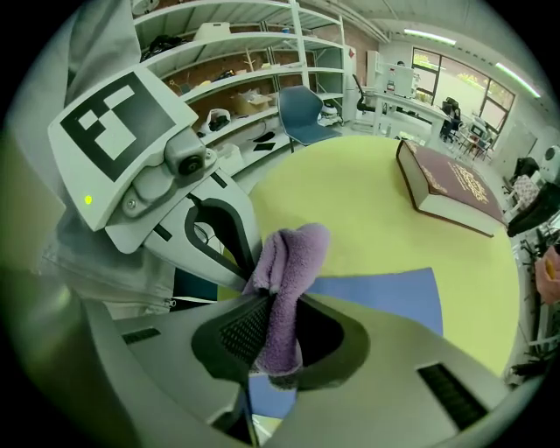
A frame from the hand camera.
Input: Locate the blue chair with one point. Not visible? Then just say NOT_FOUND.
Output: (301,108)
Input: How far back from the lens is the cloth at pixel (284,262)? Not visible? Then just say NOT_FOUND.
Output: Looks like 0.108 m.
Input: Find the distance between the spot at (351,278) and the camera.
Output: Roughly 0.124 m.
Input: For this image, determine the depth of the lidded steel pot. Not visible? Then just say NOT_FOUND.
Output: NOT_FOUND
